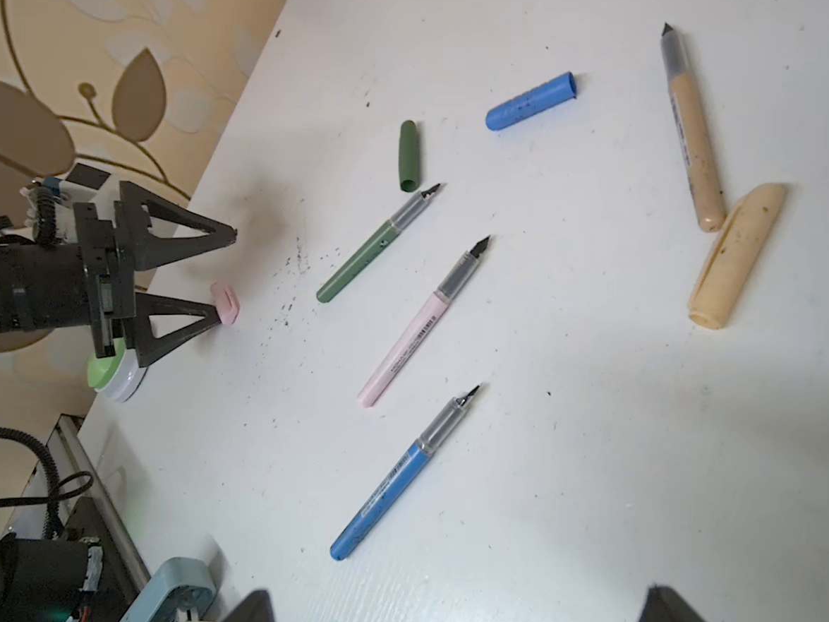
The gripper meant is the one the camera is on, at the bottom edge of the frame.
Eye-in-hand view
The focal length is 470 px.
- Q: how far are the fingertips from the blue cap?
- Measured from the fingertips, the blue cap is 0.270 m away.
- Q: how far are the fingertips from the slim blue pen at column 422, row 450?
- Measured from the fingertips, the slim blue pen at column 422, row 450 is 0.157 m away.
- Q: how far are the fingertips from the green pen at column 417, row 203?
- Measured from the fingertips, the green pen at column 417, row 203 is 0.272 m away.
